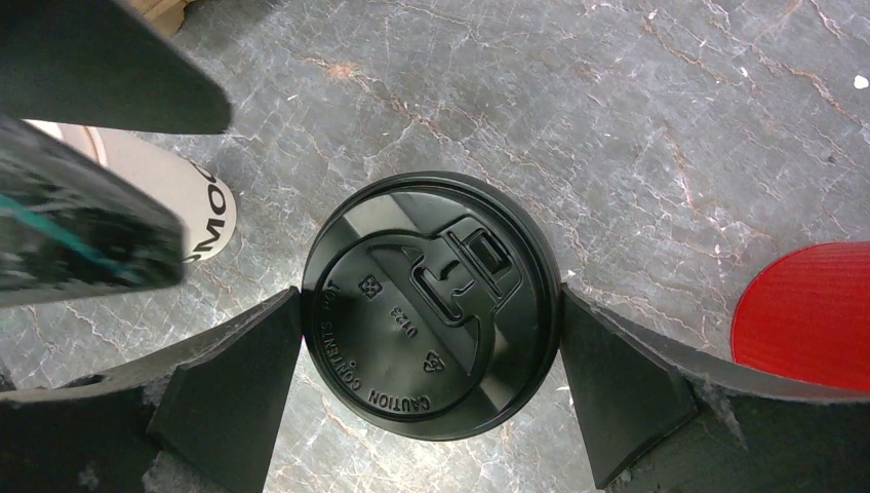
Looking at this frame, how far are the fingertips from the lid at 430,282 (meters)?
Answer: Roughly 0.014 meters.
